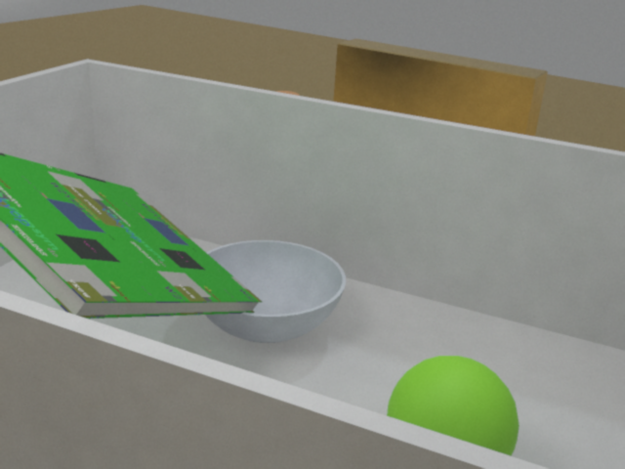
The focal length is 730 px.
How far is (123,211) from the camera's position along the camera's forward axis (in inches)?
21.16

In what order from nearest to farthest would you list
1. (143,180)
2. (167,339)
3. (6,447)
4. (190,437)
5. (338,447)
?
(338,447) < (190,437) < (6,447) < (167,339) < (143,180)

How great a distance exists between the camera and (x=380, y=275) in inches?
27.20

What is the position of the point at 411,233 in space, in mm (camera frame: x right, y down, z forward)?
(90, -1, 661)

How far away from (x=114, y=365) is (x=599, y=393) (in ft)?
1.33

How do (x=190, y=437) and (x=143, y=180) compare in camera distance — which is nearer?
(x=190, y=437)

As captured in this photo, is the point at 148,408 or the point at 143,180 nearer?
the point at 148,408

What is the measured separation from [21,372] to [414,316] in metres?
0.39

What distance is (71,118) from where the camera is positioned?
73.3cm

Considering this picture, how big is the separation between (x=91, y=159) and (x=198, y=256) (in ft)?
0.90

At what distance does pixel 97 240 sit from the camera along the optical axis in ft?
1.46

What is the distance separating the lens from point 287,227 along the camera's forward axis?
0.71m

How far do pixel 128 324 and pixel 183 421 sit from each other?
0.33 meters

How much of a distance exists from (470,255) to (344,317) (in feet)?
0.41

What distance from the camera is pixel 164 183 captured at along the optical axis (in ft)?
2.48

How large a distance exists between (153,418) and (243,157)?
42.7 centimetres

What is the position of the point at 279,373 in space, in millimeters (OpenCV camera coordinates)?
(-25, 107, 563)

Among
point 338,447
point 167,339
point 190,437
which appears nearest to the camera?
point 338,447

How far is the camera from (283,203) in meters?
0.70

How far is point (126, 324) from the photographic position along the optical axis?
2.007 feet

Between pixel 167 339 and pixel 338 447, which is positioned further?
pixel 167 339

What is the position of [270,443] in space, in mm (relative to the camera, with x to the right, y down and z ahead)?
(-16, 81, 282)

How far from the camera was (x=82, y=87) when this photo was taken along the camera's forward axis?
2.418ft
